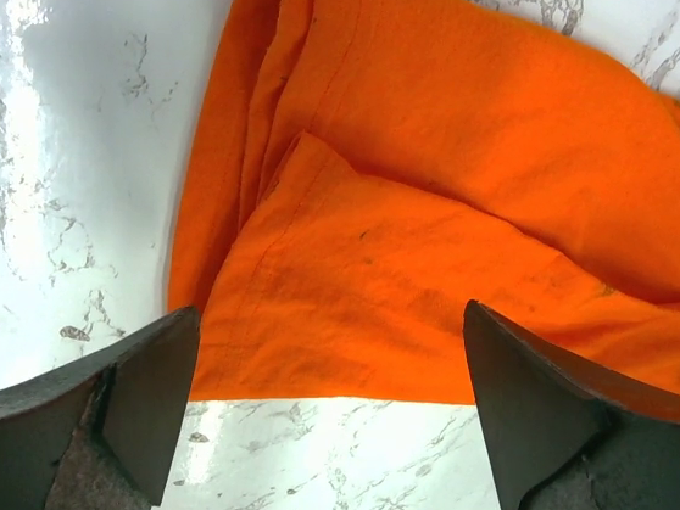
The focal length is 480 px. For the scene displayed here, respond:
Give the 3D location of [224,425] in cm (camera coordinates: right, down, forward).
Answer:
(-5.7, 8.4, 23.3)

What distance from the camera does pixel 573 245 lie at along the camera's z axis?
0.788ft

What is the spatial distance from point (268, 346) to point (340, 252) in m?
0.051

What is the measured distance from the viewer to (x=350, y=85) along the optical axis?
155 mm

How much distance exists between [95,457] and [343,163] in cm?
11.5

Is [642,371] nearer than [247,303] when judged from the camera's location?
No

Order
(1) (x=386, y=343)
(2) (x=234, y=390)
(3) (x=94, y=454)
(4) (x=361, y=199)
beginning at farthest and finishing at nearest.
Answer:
(1) (x=386, y=343) → (2) (x=234, y=390) → (4) (x=361, y=199) → (3) (x=94, y=454)

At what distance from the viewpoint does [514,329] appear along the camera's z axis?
4.65 inches

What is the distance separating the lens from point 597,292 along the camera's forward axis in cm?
24.1

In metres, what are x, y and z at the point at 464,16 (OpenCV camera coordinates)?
(0.041, -0.078, 0.155)

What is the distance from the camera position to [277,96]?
0.500 ft

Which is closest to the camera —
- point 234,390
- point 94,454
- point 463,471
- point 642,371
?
point 94,454

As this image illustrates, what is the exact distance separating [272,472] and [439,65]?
0.226 metres

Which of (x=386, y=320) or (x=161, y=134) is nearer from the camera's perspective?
(x=161, y=134)

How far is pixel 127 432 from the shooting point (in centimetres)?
9.7

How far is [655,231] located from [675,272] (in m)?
0.045

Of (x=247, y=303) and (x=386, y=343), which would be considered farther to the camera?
(x=386, y=343)

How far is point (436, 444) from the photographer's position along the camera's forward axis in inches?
12.29

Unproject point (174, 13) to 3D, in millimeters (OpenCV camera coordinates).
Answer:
(-48, -70, 138)

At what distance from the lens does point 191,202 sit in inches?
6.50

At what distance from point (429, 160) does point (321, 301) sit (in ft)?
0.239

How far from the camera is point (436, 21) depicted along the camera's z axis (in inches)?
5.98

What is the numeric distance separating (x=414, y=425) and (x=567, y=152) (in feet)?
0.586
